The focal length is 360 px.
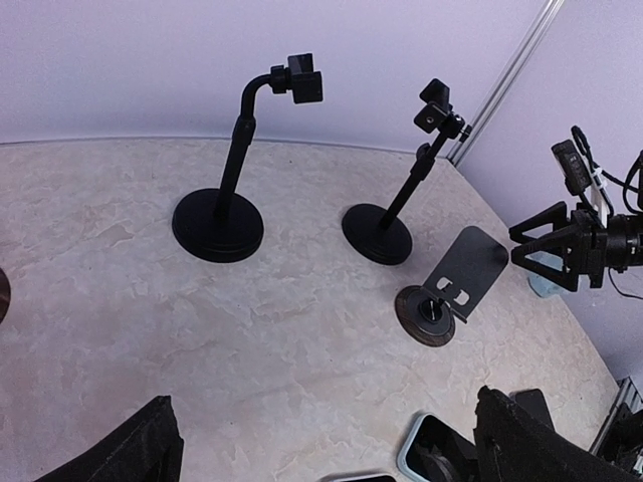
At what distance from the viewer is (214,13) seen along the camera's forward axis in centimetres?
41.1

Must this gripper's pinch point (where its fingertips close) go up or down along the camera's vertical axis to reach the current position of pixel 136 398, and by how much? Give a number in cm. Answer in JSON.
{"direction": "down", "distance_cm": 8.1}

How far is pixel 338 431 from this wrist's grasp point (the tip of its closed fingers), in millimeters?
244

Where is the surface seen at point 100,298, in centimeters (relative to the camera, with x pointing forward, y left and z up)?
(29.6, 21.5, -5.5)

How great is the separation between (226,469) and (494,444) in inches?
9.56

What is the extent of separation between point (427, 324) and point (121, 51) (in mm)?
552

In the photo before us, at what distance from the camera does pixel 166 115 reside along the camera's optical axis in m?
0.503

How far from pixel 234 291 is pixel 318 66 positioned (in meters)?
0.410

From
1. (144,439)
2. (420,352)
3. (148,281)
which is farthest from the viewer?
(420,352)

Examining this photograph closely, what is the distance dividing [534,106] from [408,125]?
33.4cm

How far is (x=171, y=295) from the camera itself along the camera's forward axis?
0.333 meters

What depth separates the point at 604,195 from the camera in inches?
10.83

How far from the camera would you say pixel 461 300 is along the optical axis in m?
0.393

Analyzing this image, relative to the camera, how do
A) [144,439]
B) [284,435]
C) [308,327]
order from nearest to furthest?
[144,439] < [284,435] < [308,327]

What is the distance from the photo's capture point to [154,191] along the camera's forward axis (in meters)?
0.418

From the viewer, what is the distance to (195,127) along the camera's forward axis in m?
0.544

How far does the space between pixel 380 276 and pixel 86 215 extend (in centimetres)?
37.9

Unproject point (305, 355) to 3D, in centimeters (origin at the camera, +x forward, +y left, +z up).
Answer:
(34.7, 1.7, -11.6)

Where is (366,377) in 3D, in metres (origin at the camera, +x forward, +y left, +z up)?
(0.355, -0.046, -0.143)

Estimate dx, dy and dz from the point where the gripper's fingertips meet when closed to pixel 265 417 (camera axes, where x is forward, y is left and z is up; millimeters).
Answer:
(193, 52, -106)

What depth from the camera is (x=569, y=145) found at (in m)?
0.290

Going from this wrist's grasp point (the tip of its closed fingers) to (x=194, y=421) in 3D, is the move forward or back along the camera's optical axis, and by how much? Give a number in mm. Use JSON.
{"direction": "forward", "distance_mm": 166}

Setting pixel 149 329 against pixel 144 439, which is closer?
pixel 144 439

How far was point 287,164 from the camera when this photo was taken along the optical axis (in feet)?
1.874

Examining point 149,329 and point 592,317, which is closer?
point 149,329

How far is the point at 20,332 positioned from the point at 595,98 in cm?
103.2

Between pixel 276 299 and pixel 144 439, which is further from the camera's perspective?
pixel 276 299
